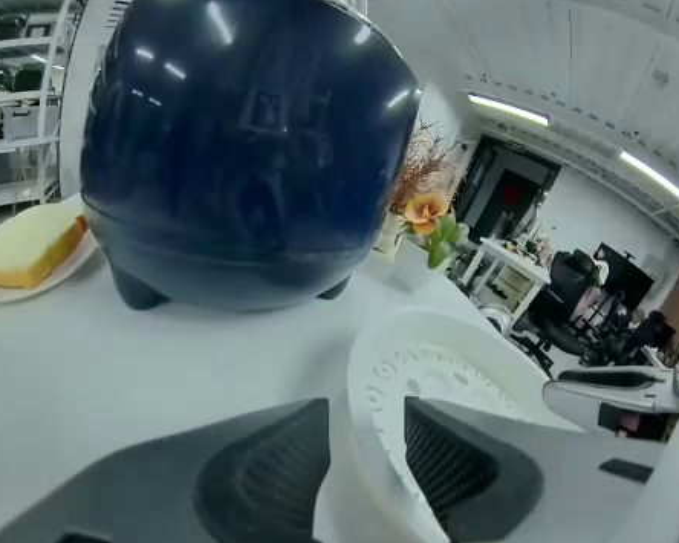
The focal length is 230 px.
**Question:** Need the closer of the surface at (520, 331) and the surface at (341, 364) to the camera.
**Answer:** The surface at (341, 364) is closer.

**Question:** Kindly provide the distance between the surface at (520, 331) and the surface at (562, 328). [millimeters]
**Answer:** My estimate is 593 mm.

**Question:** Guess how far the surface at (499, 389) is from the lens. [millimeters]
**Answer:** 183 mm from the camera.

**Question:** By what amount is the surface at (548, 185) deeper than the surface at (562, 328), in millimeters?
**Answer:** Just about 1865 mm.

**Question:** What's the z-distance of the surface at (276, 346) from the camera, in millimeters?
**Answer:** Looks like 171 mm.

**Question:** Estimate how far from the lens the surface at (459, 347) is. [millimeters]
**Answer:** 207 mm from the camera.

